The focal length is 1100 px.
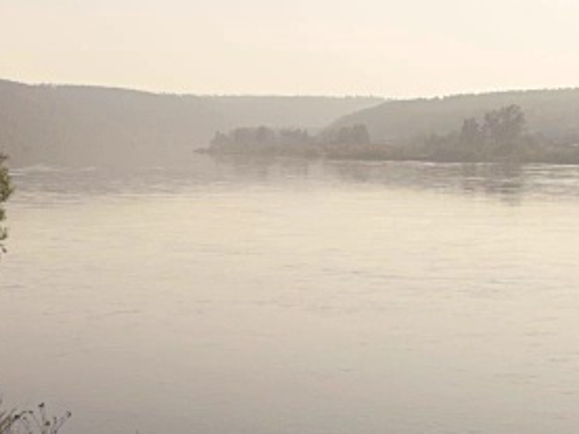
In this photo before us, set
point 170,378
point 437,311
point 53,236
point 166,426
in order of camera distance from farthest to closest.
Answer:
point 53,236, point 437,311, point 170,378, point 166,426

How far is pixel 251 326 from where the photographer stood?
133 feet

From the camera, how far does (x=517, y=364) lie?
35029 mm

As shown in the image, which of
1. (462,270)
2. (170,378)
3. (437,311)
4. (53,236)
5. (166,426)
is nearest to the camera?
(166,426)

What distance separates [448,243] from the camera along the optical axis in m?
67.9

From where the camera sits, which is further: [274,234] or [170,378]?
[274,234]

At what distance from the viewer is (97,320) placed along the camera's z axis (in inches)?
1621

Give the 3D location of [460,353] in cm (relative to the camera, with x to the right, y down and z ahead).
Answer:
(559, 447, 3629)

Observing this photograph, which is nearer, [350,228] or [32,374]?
[32,374]

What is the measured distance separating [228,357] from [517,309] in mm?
14800

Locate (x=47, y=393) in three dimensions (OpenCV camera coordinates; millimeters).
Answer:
(-6622, 4821, 29998)

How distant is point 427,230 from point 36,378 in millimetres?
46741

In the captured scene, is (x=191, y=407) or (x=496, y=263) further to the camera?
(x=496, y=263)

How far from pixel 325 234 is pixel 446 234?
799 cm

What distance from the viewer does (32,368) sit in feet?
108

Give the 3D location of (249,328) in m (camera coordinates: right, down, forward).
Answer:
(-1.46, 4.08, 40.23)

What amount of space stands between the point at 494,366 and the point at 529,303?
12441 millimetres

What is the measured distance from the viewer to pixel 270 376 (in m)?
32.8

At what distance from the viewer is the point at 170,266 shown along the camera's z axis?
56.8m

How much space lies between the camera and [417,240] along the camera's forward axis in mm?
69067

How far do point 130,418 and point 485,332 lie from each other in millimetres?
16649

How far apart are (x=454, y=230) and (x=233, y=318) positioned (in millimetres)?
35778

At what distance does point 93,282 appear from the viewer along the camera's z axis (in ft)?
166
